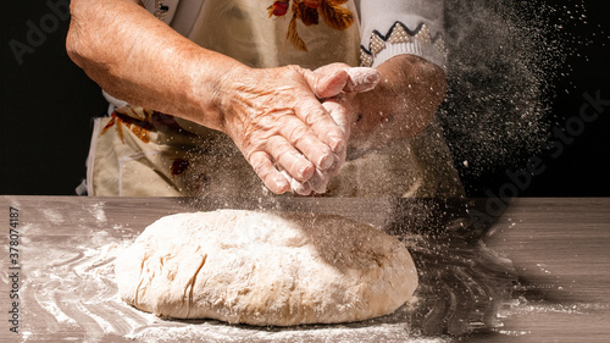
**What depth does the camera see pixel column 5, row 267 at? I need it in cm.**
119.1 cm

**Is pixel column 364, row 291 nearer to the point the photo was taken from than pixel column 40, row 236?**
Yes

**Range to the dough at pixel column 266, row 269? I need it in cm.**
109.6 cm

